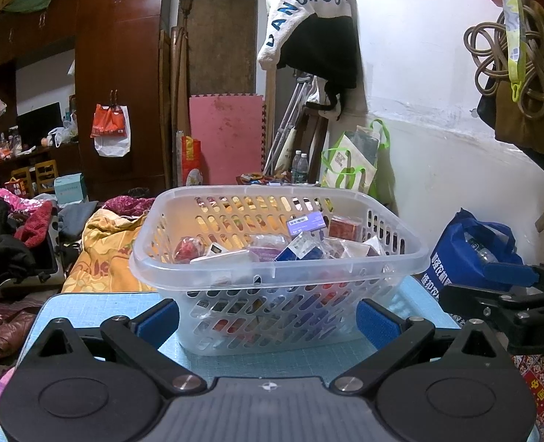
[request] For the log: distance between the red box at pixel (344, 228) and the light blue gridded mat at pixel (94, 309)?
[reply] Approximately 0.360 m.
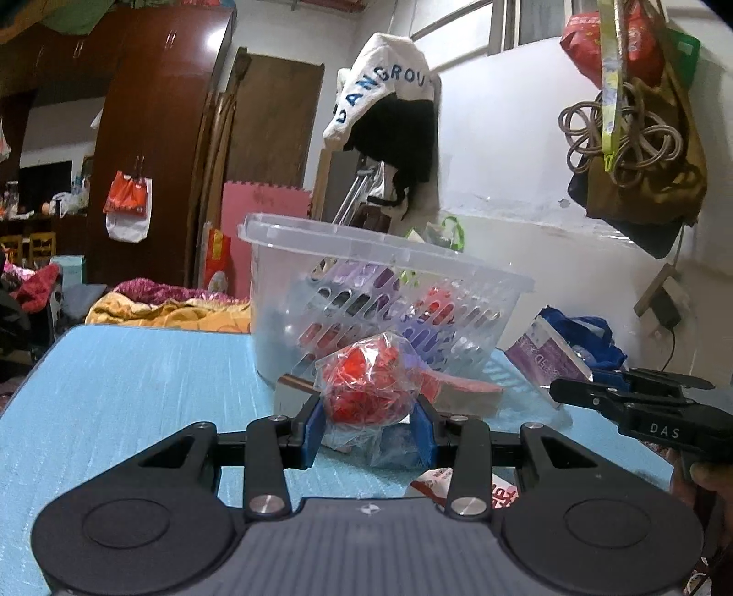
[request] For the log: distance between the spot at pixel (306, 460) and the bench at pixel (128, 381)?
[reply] Approximately 0.206 m.
